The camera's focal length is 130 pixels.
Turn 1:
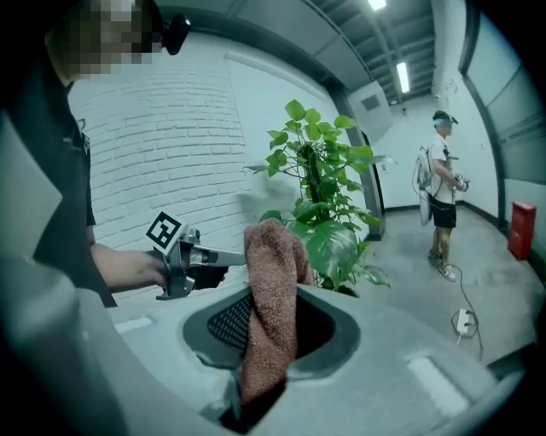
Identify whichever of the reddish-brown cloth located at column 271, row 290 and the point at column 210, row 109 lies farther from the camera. the point at column 210, row 109
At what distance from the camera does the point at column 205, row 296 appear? 6.9 cm
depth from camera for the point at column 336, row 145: 51.4 cm
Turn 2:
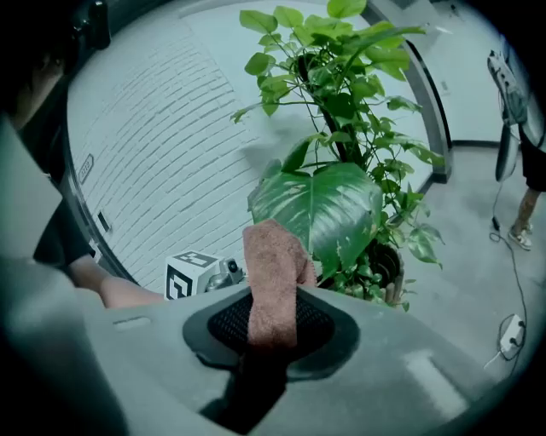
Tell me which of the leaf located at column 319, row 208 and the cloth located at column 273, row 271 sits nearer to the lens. the cloth
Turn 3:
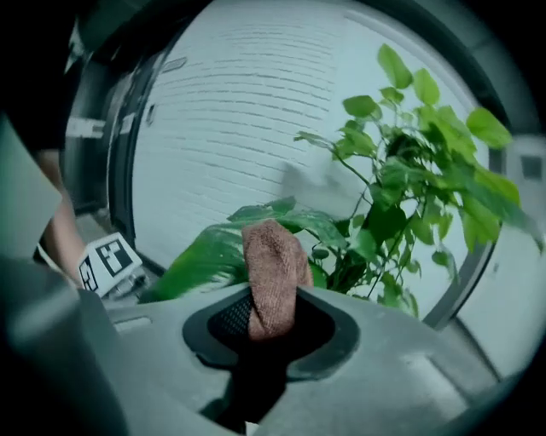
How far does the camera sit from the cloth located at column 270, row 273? 8.5 cm
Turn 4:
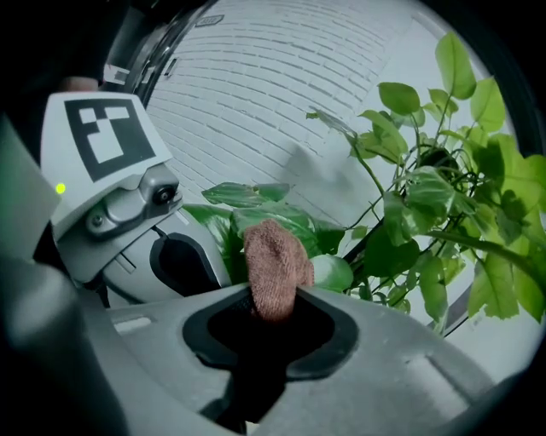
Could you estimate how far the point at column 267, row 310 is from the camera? 7.2 cm
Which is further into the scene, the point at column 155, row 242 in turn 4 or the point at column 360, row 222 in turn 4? the point at column 360, row 222 in turn 4
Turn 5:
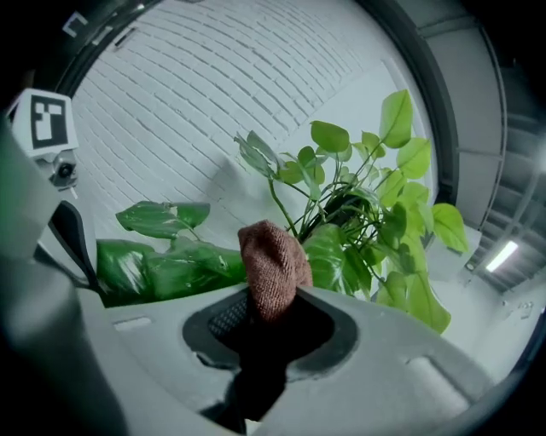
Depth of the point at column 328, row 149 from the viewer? 31.3 cm
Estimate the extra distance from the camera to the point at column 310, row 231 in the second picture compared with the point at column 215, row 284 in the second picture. 3.7 cm
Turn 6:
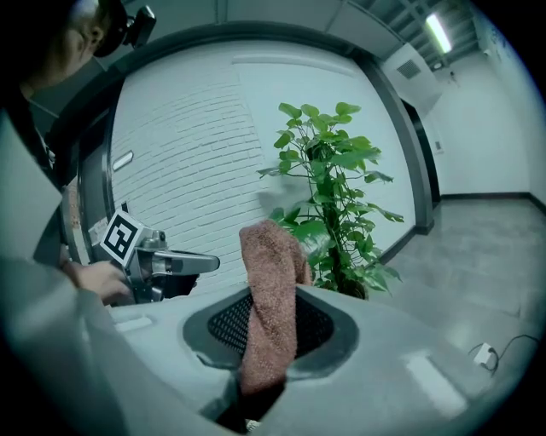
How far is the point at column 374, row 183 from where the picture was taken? 115.4 cm
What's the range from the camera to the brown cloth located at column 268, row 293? 7.2 cm
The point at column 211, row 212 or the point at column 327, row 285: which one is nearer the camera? the point at column 327, row 285
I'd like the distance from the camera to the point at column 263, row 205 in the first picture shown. 86.5 cm
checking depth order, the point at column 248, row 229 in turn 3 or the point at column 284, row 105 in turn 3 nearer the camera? the point at column 248, row 229 in turn 3
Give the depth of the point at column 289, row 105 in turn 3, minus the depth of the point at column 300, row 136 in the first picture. -12.9 cm
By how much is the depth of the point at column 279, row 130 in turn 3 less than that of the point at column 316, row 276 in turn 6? 13.5 cm
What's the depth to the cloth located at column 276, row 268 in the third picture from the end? 8.5 cm
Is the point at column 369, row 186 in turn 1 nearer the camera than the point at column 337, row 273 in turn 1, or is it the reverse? the point at column 337, row 273 in turn 1
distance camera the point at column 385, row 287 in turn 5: 24.6 cm
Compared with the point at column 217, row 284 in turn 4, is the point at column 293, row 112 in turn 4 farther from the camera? yes
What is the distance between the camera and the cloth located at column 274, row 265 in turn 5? 8.6 cm
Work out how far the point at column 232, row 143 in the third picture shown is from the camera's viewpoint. 61.2 cm
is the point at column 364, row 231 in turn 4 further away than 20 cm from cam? yes
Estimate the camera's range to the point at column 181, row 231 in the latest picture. 81.1 cm
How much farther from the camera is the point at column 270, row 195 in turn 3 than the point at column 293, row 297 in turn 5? 58.7 cm
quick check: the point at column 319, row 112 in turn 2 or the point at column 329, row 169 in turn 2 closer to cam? the point at column 329, row 169 in turn 2
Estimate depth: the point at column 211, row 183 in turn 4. 64.7 cm
